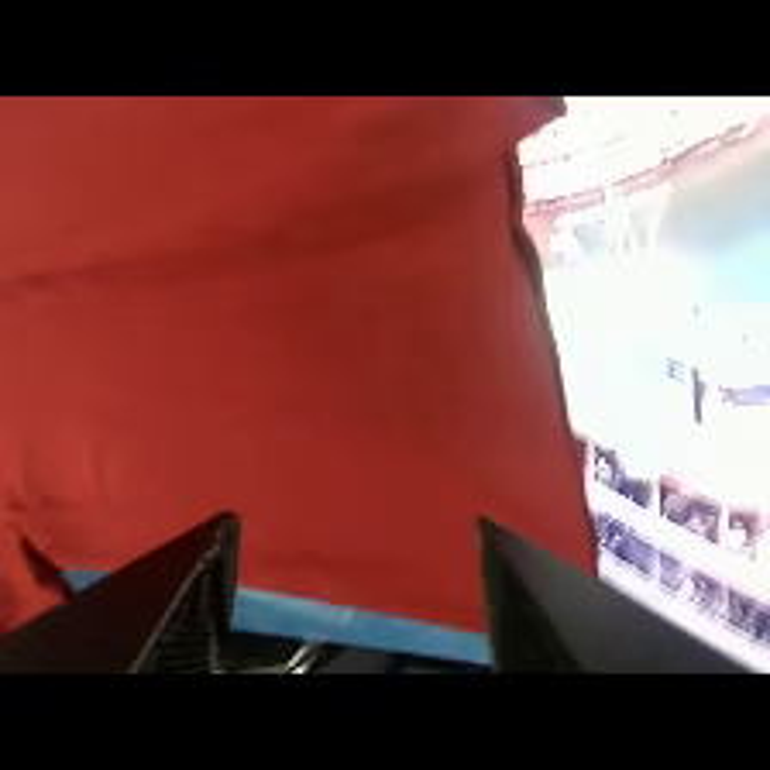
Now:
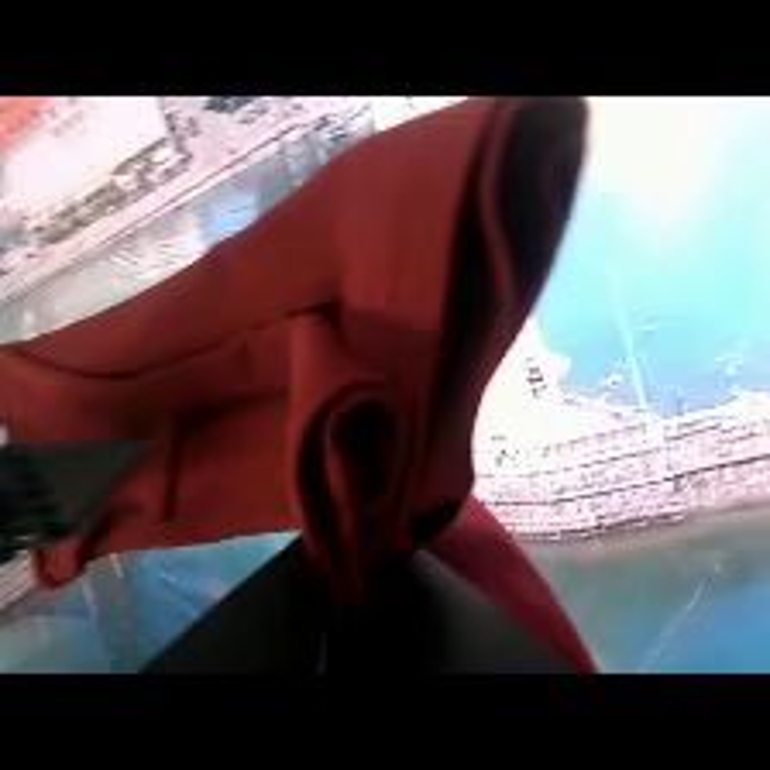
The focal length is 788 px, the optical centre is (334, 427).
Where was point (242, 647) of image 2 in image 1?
on the gripper
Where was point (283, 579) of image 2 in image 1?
on the gripper
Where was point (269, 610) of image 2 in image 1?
on the gripper
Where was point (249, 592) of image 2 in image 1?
on the gripper
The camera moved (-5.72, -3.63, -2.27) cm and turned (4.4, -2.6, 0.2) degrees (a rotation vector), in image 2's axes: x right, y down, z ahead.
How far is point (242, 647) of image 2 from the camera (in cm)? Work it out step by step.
In image 1: it moves with the camera, so can't triangulate
Depth ≈ 10.1 cm
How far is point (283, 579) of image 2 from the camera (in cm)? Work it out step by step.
In image 1: it moves with the camera, so can't triangulate
Depth ≈ 12.5 cm
